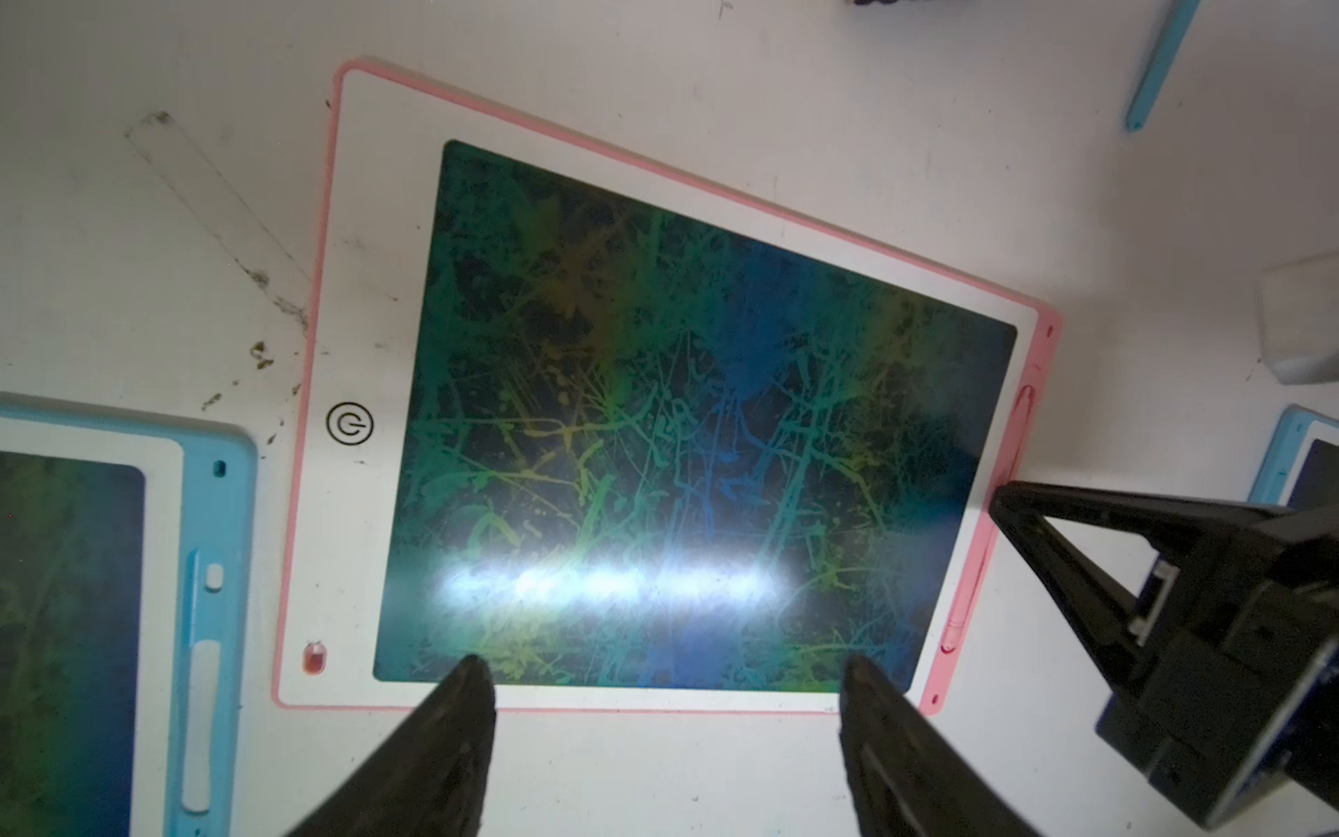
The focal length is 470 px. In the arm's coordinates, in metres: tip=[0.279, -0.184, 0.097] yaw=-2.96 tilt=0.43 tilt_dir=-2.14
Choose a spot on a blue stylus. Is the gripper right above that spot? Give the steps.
Blue stylus: pixel (1151, 82)
Spot straight below the gripper: (599, 525)
Gap right in the picture ~ 0.244 m
Gap up in the picture ~ 0.166 m
Picture right, in the arm's axes = (cos(yaw), sin(yaw)) = (cos(-2.96), sin(-2.96)) = (-0.984, -0.181)
Picture up, in the arm's axes = (-sin(yaw), cos(yaw)) = (0.181, -0.984)
Move = gap right * picture right + gap up * picture up = 0.244 * (-0.984, -0.181) + 0.166 * (0.181, -0.984) = (-0.210, -0.208) m
Goal = tip + move = (0.279, -0.184) + (-0.210, -0.208) = (0.069, -0.392) m
Distance to move = sqrt((-0.210)**2 + (-0.208)**2) = 0.296 m
Lined up (within 0.02 m)? 0.296 >= 0.02, so no
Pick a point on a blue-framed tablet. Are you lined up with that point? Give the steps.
Blue-framed tablet: pixel (127, 495)
Spot straight below the gripper: (599, 525)
Gap right in the picture ~ -0.136 m
Gap up in the picture ~ 0.024 m
Picture right, in the arm's axes = (cos(yaw), sin(yaw)) = (cos(-2.96), sin(-2.96)) = (-0.984, -0.181)
Picture up, in the arm's axes = (-sin(yaw), cos(yaw)) = (0.181, -0.984)
Move = gap right * picture right + gap up * picture up = -0.136 * (-0.984, -0.181) + 0.024 * (0.181, -0.984) = (0.138, 0.001) m
Goal = tip + move = (0.279, -0.184) + (0.138, 0.001) = (0.417, -0.183) m
Distance to move = sqrt(0.138**2 + 0.001**2) = 0.138 m
Lined up (within 0.02 m)? 0.138 >= 0.02, so no
